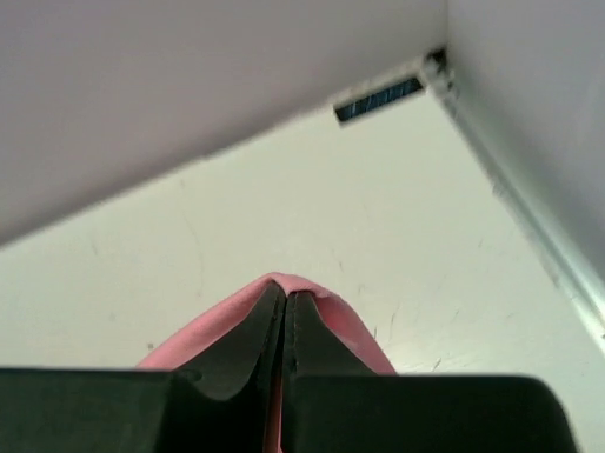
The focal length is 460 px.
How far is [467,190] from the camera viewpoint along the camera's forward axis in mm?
468

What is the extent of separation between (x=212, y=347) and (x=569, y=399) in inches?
14.35

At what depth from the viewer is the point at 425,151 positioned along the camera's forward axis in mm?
507

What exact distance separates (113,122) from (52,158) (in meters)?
0.087

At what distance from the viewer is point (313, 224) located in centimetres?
50.0

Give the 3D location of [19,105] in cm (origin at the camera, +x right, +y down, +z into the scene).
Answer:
(-29.1, -12.4, 47.7)

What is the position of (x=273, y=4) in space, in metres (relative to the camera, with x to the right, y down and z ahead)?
(-0.029, -0.226, 0.474)

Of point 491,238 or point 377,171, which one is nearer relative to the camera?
point 491,238

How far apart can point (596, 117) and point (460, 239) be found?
0.153 m

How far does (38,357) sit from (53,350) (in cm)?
1.9

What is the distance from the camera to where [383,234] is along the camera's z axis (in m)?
0.470

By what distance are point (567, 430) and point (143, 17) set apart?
495 mm

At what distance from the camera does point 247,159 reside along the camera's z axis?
1.879 feet

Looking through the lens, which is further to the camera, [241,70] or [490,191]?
[241,70]

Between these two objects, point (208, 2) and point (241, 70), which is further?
point (241, 70)

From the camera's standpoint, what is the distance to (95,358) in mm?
492

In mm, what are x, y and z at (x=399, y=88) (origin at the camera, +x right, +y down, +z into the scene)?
(118, -167, 563)

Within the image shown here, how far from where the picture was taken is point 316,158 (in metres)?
0.544

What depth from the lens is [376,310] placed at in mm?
433

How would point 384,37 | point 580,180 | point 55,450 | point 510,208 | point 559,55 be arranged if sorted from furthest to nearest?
point 384,37 > point 510,208 > point 580,180 > point 559,55 > point 55,450

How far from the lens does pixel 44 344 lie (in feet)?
1.708

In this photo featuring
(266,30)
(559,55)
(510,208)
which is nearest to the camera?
(559,55)
